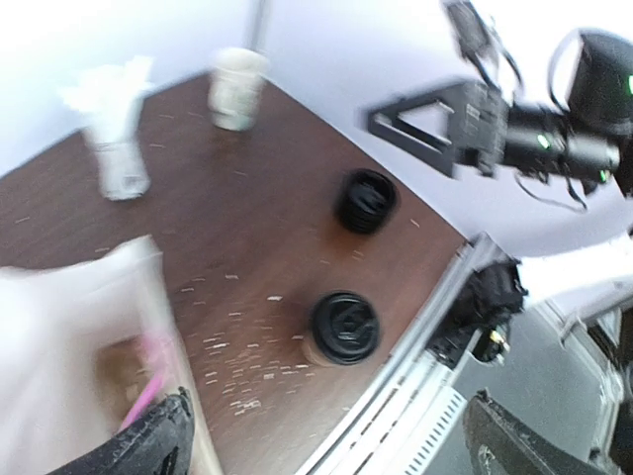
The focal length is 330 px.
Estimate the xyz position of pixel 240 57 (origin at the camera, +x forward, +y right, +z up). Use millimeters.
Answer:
(539, -159, 353)

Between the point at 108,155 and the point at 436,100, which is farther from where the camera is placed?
the point at 108,155

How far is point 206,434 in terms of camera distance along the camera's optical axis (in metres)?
0.348

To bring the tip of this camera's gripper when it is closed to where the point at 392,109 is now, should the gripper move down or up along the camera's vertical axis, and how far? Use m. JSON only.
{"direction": "up", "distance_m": 0.147}

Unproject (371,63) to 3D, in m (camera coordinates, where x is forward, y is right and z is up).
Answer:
(0.608, 0.093, 0.376)

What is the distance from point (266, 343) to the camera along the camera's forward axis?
43.1cm

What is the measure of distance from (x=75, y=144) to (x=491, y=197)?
0.828 meters

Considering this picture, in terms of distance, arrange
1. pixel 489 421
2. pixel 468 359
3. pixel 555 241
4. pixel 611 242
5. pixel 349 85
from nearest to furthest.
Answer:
pixel 489 421 < pixel 611 242 < pixel 468 359 < pixel 555 241 < pixel 349 85

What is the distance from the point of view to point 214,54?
678mm

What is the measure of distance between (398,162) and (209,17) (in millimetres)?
534

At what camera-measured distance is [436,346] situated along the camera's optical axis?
490mm

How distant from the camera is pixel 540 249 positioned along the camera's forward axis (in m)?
0.601

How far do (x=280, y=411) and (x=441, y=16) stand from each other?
667 mm

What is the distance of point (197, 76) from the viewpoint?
669 mm

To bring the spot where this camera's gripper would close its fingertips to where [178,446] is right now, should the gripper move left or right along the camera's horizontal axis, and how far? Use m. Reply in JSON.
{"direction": "left", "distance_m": 0.046}

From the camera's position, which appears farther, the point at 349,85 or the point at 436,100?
the point at 349,85

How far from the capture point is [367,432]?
1.318 ft

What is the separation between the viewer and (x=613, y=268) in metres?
0.342

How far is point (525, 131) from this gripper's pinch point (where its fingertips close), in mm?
230

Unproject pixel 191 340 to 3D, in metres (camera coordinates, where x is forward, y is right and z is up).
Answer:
(0.402, -0.177, -0.123)

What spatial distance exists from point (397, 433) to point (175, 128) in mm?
650

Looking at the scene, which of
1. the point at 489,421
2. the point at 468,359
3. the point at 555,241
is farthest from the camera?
the point at 555,241

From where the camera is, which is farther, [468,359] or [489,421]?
[468,359]

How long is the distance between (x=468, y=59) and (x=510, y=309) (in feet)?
1.111

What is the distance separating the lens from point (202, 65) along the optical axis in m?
0.676

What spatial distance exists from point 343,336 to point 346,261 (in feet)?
0.620

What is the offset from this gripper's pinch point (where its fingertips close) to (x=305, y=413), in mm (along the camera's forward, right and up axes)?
(304, -28, -164)
